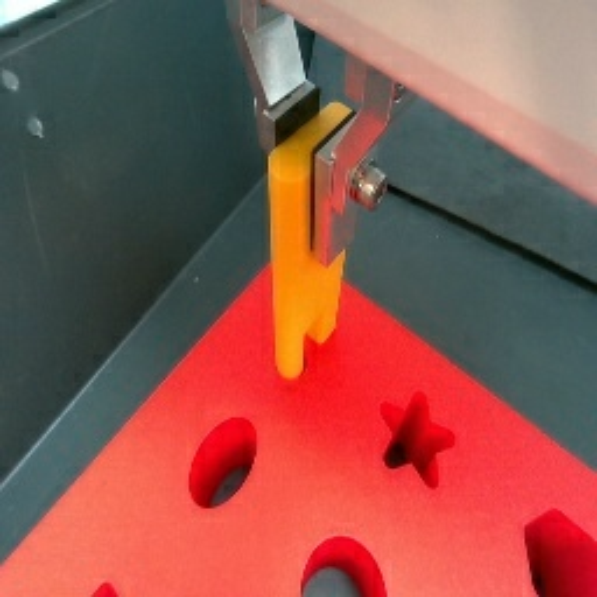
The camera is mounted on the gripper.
What is the distance between the camera and the spot at 301,364? A rough figure will do.
Answer:
7 inches.
What is the distance between the camera and the spot at 138,404? A rough figure will do.
Answer:
9 inches.
What is the distance between the camera and the spot at 241,108? A rough figure will do.
Answer:
12 inches.
What is the distance between the camera and the spot at 157,122? A rough figure will do.
Answer:
10 inches.
What is the distance between the camera and the spot at 546,318? A rough figure will do.
Answer:
11 inches.
What is the distance between the camera and the spot at 290,131? A rough figure will do.
Answer:
5 inches.
What is the distance between the spot at 546,318 and the spot at 138,404, measured point to point? A rough figure will do.
Answer:
roughly 12 inches
